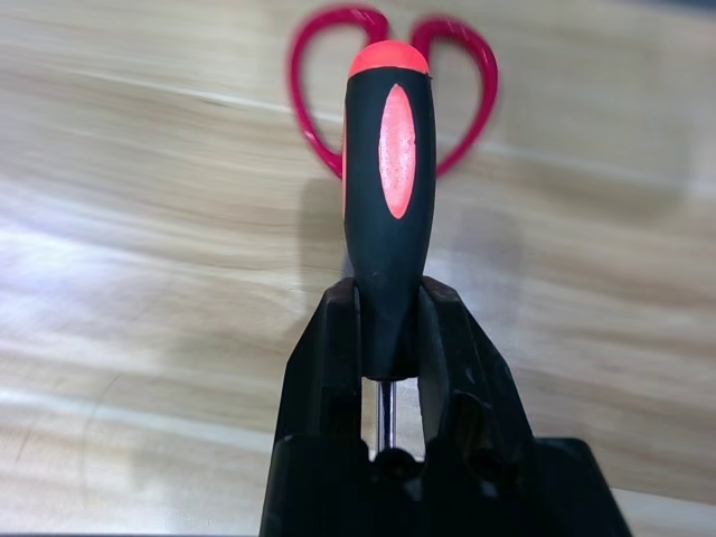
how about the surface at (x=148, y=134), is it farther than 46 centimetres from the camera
No.
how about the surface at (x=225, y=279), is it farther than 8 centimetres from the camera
Yes.
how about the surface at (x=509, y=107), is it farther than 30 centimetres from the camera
No.
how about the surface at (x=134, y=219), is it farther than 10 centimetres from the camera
Yes.
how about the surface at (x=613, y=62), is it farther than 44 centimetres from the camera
No.
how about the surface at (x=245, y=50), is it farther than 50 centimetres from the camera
No.
